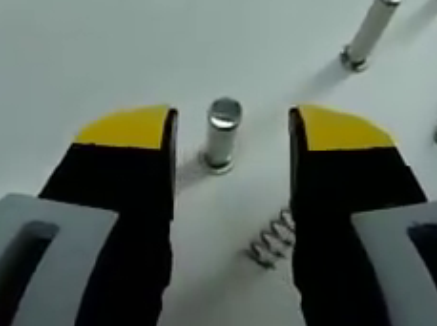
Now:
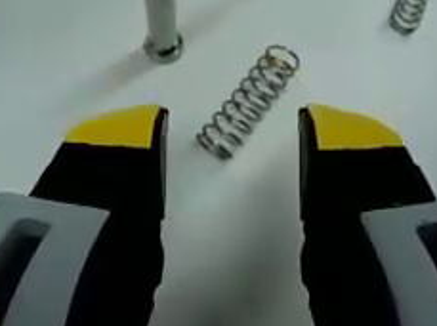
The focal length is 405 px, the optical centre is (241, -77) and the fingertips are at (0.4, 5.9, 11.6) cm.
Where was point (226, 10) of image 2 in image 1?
[278, 119]
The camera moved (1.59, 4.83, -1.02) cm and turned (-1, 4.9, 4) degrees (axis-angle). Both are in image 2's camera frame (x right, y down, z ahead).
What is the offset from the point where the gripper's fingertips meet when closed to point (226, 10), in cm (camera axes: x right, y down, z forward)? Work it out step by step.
Match in image 1: (278, 119)
Lens distortion: too large to triangulate
Depth by eye ≈ 18.9 cm
Right of the camera = (x − centre x) × depth / focal length = (226 − 241) × 18.9 / 405 = -0.7 cm
Down from the camera = (y − centre y) × depth / focal length = (10 − (-77)) × 18.9 / 405 = 4.1 cm
Offset = (right, down, depth) − fingertips = (-0.7, 4.1, 18.9) − (0.4, 5.9, 11.6) = (-1.1, -1.8, 7.3) cm
Between the fingers? no
